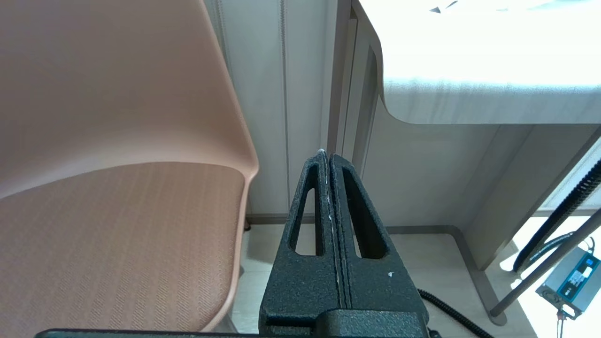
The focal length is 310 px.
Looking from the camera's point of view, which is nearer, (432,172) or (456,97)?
(456,97)

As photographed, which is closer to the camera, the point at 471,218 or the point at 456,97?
the point at 456,97

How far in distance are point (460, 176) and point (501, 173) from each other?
97mm

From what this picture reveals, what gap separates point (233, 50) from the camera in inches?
24.42

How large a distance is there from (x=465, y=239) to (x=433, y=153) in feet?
1.250

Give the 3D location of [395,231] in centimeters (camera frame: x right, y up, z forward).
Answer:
(29.8, -18.9, 97.5)

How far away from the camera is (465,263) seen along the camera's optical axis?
90.4cm

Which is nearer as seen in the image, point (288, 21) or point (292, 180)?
point (288, 21)

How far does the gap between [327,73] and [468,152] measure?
0.384 meters

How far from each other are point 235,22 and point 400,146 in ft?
1.440

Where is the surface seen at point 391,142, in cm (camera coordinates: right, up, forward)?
(20.5, 6.7, 69.8)

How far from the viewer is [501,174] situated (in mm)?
768

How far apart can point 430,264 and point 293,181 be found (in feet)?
1.575

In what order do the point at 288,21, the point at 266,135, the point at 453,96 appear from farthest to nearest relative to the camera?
the point at 266,135 → the point at 288,21 → the point at 453,96

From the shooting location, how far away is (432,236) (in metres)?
0.962

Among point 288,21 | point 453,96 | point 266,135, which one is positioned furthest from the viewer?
point 266,135

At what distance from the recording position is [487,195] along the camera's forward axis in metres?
0.823

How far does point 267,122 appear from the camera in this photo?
75.7cm

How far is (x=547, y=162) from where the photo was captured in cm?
64.8

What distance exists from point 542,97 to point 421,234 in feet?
2.387

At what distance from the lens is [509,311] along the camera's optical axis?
846 millimetres

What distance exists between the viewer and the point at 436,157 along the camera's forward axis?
2.417 feet

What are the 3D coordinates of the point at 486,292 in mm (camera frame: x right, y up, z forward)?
(520, -339, 853)
